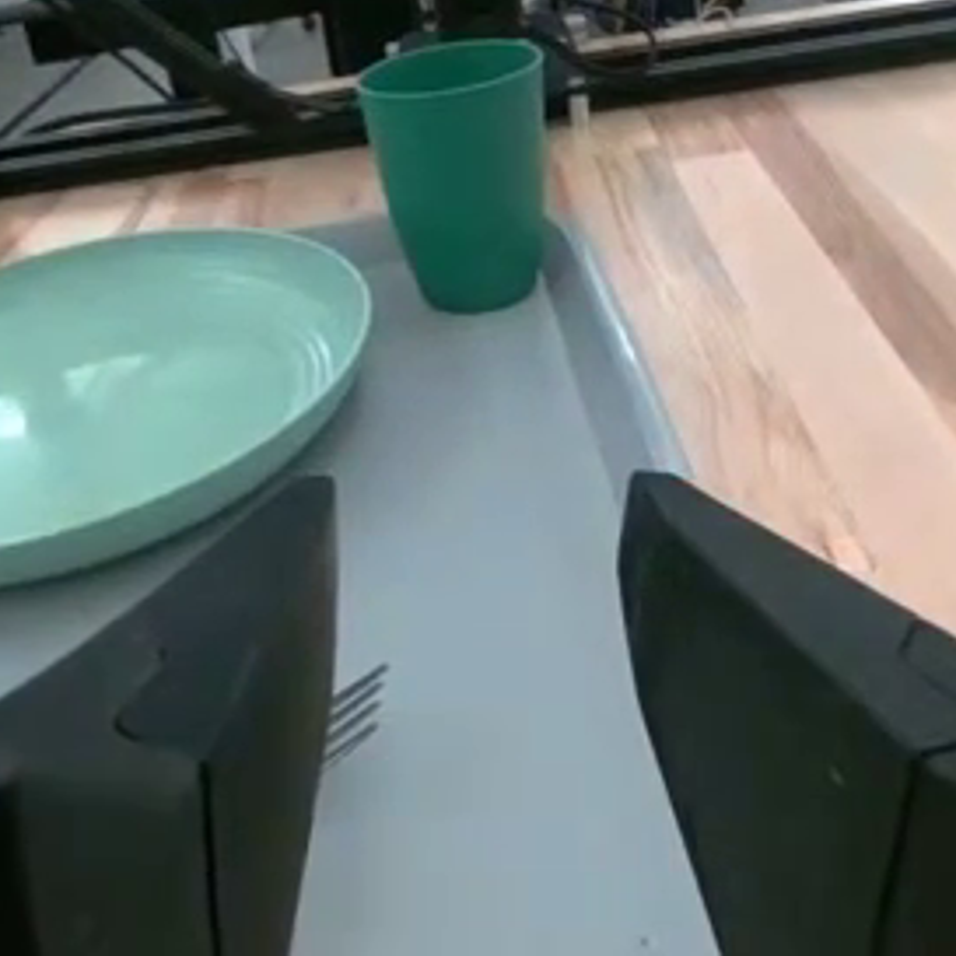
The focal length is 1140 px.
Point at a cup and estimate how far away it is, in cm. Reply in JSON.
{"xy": [467, 110], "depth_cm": 46.0}
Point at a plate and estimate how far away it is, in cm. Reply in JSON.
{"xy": [36, 418], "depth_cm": 47.6}
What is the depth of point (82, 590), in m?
0.367
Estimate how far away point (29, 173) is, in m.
0.774
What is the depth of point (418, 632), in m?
0.325
